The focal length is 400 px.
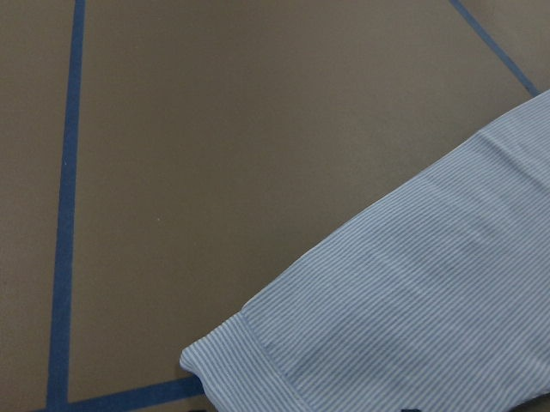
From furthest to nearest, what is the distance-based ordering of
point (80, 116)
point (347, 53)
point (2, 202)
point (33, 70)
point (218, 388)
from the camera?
point (347, 53) → point (33, 70) → point (80, 116) → point (2, 202) → point (218, 388)

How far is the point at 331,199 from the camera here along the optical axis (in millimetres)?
279

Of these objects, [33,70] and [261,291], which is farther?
[33,70]

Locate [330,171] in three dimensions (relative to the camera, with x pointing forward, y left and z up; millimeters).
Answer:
(293, -40, 27)

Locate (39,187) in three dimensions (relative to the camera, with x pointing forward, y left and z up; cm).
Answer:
(26.6, 15.7, 1.4)

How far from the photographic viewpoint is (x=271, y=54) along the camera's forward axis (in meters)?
0.367

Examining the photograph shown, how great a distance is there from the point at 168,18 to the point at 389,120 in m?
0.235

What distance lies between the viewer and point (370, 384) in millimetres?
210

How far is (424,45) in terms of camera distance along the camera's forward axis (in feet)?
1.293

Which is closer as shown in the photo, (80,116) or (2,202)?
(2,202)

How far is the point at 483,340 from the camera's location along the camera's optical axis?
229mm

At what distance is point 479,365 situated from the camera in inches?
8.70

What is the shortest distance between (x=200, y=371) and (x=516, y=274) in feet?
0.667

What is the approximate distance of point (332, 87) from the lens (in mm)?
348

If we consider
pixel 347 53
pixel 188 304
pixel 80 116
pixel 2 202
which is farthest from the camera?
pixel 347 53

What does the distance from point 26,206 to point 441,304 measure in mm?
267

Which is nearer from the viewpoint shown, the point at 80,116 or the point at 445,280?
the point at 445,280

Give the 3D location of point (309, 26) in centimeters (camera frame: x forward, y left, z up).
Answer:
(39.8, -3.4, 18.2)

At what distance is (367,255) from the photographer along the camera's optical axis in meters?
0.254

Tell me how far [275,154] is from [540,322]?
0.662ft

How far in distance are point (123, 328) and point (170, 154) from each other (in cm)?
12.7

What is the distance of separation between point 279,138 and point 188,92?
0.088 m

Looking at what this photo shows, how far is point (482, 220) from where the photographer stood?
0.276 metres
